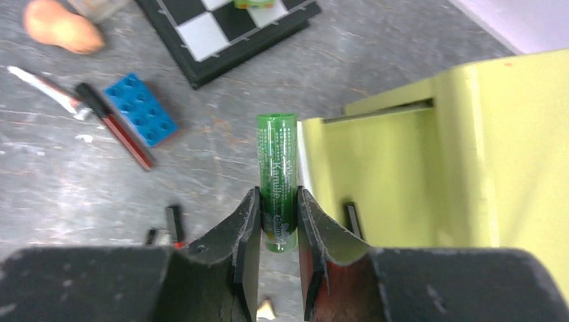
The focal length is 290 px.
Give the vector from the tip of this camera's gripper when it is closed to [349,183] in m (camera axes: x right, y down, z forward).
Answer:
(0.066, 0.004, 0.129)

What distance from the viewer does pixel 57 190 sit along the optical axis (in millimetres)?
281

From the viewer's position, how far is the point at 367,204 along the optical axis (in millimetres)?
281

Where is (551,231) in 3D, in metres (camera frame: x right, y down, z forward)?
(0.188, 0.049, 0.202)

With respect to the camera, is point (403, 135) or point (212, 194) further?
point (212, 194)

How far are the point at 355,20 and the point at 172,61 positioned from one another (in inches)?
8.92

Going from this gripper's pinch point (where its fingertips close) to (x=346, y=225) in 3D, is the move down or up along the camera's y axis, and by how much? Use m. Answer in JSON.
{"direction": "down", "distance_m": 0.044}

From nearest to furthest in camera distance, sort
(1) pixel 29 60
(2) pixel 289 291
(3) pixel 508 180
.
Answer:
(3) pixel 508 180, (1) pixel 29 60, (2) pixel 289 291

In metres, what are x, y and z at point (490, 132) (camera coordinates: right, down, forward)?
(0.139, -0.020, 0.192)

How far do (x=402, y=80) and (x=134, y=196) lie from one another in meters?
0.35

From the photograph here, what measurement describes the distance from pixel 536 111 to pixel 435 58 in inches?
9.09

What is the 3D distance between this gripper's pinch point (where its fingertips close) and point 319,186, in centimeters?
7.0

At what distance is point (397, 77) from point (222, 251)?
37.4 cm

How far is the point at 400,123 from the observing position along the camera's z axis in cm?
27.1

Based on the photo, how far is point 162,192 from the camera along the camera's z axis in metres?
0.31

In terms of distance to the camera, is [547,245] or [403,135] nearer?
[547,245]

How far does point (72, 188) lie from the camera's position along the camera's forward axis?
0.28 m

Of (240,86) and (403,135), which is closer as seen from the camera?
(403,135)

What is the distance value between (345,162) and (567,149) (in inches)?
6.20

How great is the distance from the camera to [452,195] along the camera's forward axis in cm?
21.6

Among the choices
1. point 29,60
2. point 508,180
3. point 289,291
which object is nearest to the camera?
point 508,180

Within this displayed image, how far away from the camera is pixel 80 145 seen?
285 mm

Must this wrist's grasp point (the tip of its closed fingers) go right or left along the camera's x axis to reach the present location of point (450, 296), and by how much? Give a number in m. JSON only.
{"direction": "right", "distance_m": 0.019}

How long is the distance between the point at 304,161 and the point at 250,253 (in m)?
0.14

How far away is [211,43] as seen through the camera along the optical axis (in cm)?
27.9

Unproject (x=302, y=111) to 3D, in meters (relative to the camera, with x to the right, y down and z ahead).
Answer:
(0.023, -0.061, 0.346)

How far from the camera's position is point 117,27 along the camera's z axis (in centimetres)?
29.0
